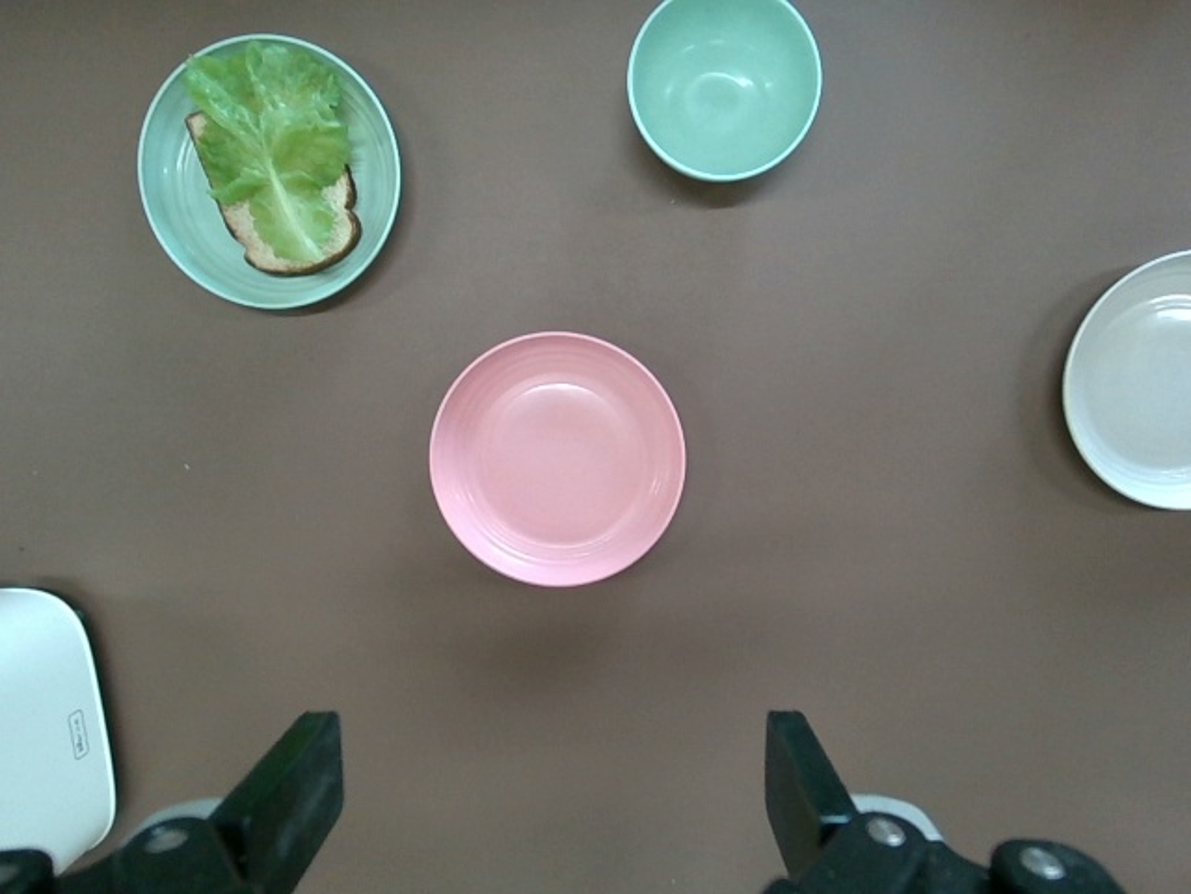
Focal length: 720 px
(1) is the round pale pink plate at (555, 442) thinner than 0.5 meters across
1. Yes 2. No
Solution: 1
